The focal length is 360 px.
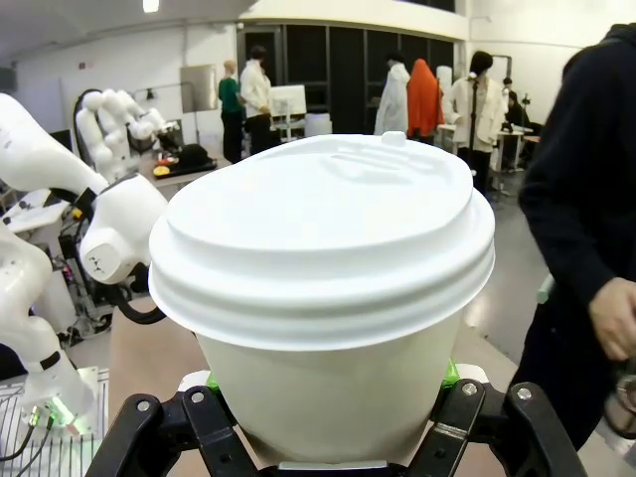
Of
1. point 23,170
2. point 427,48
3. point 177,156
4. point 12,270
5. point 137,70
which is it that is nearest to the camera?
point 23,170

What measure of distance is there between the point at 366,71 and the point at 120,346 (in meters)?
7.011

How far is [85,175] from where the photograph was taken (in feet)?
1.770

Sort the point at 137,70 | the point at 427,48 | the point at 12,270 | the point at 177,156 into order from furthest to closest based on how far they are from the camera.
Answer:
1. the point at 427,48
2. the point at 137,70
3. the point at 177,156
4. the point at 12,270

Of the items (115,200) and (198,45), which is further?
(198,45)

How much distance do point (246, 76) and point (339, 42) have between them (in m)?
3.190

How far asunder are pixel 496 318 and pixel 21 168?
252.3 cm

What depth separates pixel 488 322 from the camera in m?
2.178

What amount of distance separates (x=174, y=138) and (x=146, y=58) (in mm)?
4253

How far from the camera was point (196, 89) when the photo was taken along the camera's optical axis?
219.05 inches

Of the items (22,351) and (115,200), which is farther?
(22,351)

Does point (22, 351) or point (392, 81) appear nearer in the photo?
point (22, 351)

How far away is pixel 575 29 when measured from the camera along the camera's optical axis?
4203mm

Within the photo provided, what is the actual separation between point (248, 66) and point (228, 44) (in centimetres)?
227.8

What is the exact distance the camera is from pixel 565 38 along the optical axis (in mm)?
4462

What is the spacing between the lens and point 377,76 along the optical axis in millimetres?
6641

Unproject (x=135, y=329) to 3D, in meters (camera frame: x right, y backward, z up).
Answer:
(-0.436, -0.778, -0.199)

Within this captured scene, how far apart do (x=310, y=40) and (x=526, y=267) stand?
17.752 ft

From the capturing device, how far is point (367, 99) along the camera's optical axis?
6779mm

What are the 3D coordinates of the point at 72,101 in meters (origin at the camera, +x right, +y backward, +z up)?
(-4.012, -4.614, 2.355)

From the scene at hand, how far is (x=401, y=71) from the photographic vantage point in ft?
10.939

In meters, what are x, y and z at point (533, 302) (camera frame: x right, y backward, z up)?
(1.589, -2.337, -0.416)

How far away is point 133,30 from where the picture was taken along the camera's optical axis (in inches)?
183.20
